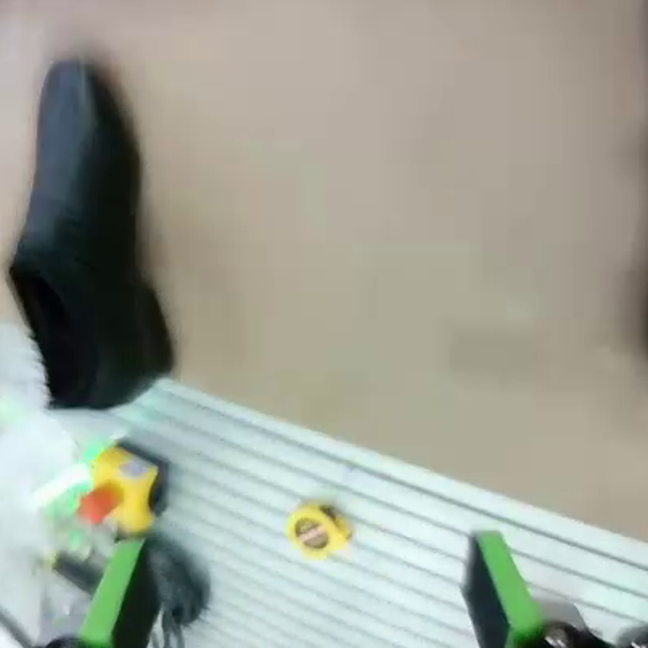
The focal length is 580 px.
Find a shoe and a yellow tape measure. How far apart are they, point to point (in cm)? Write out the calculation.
Shoe: pixel (87, 301), depth ≈ 34.7 cm
Yellow tape measure: pixel (317, 526), depth ≈ 57.8 cm
Difference across the image ≈ 24.9 cm
Depth difference = 57.8 - 34.7 = 23.1 cm
Straight-line distance = √(difference across the image² + depth difference²) = √(24.9² + 23.1²) = 34.0 cm
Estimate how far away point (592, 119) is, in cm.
25.5
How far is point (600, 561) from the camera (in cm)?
46.8
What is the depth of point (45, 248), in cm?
33.8
